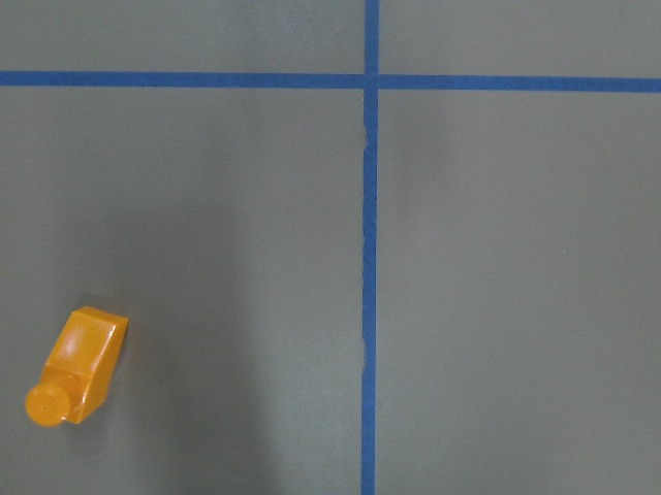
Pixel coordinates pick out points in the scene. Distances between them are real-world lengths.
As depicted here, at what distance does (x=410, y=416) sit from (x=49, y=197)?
29.6cm

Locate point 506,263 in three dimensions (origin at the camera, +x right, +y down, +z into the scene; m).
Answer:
(0.126, 0.013, 0.343)

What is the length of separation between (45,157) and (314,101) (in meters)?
0.19

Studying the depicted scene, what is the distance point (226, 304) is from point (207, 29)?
0.19 metres

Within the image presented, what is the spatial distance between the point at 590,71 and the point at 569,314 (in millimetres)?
174

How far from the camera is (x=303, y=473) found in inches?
13.59

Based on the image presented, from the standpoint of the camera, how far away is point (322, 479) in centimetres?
34.6

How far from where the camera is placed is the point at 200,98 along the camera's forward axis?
0.33 metres

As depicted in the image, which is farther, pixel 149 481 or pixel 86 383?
pixel 149 481

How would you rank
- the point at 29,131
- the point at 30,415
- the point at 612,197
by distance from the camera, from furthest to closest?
1. the point at 612,197
2. the point at 29,131
3. the point at 30,415

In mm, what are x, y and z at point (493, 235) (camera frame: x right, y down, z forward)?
(115, -7, 342)

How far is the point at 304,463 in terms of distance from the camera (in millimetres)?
345

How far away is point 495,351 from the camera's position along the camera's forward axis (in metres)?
0.35

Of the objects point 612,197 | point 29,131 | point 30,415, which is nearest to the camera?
point 30,415

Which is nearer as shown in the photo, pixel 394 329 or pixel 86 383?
pixel 86 383

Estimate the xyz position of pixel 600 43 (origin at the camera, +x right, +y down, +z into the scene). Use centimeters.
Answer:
(19.1, -14.4, 33.7)

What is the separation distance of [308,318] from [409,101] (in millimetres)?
168

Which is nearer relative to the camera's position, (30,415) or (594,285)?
(30,415)

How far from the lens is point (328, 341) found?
1.117ft

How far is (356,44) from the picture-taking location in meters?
0.33

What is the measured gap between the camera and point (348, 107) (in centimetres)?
33.2

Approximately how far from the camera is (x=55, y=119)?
323 millimetres

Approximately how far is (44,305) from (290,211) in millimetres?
182
